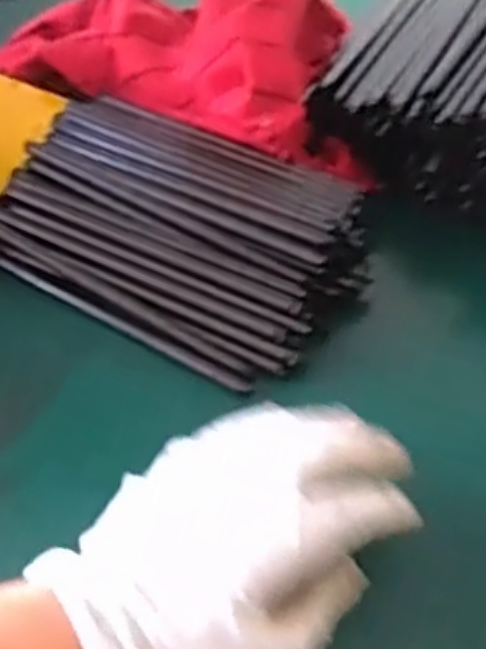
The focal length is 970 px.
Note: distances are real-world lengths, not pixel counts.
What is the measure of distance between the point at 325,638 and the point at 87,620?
9.1cm

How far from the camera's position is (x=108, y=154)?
0.520 metres

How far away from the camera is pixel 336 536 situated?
35.5 cm

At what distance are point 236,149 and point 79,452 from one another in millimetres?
191

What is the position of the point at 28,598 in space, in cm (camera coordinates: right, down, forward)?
(-7.6, 9.7, 33.3)

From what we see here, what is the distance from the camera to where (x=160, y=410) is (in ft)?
1.472

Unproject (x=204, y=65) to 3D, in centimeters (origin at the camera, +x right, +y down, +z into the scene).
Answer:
(-2.1, -13.5, 53.3)

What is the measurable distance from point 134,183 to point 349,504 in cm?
22.6

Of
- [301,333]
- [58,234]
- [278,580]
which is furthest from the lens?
[58,234]

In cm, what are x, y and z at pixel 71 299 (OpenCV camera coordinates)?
(-8.7, -1.2, 49.1)

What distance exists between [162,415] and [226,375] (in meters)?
0.036

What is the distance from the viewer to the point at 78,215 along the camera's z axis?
20.03 inches

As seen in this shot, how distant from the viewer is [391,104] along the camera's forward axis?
519mm

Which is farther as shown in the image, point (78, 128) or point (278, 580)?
point (78, 128)

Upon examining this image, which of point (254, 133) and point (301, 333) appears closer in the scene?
point (301, 333)

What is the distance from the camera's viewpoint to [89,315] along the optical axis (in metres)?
0.486

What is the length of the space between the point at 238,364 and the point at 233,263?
0.176ft

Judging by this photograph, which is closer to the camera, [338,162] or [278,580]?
[278,580]

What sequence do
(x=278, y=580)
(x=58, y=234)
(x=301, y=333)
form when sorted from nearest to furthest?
(x=278, y=580)
(x=301, y=333)
(x=58, y=234)

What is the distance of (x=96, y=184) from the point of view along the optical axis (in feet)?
1.682

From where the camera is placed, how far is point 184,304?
482mm

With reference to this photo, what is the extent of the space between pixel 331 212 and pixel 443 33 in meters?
0.136

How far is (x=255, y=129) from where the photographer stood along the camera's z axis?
20.11 inches
